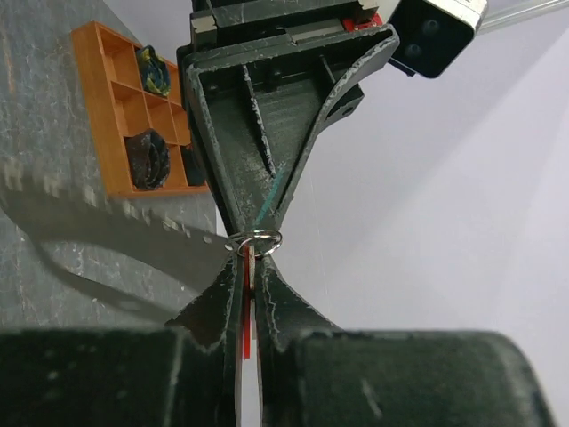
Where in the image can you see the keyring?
(261, 241)

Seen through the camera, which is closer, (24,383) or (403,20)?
(24,383)

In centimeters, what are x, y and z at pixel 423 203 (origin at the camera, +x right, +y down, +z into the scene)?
(28.6, -2.1, 81.9)

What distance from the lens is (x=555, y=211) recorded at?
29.43 inches

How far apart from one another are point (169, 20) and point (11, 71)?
0.413 m

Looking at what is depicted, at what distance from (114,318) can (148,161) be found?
0.773ft

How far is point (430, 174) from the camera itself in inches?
32.77

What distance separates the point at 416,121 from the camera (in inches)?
34.50

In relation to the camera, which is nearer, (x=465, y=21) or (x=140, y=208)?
(x=465, y=21)

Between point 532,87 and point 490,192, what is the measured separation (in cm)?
24.2

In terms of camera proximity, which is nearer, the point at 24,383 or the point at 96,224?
the point at 24,383

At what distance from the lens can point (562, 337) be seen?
687 mm

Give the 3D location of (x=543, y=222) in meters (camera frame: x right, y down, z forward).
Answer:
(0.478, 0.017, 0.748)

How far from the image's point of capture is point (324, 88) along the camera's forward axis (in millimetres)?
177

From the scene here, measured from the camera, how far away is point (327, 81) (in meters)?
0.175

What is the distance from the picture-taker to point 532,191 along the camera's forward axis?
2.520ft

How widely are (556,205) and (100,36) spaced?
2.749 ft

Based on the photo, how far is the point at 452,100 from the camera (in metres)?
0.866
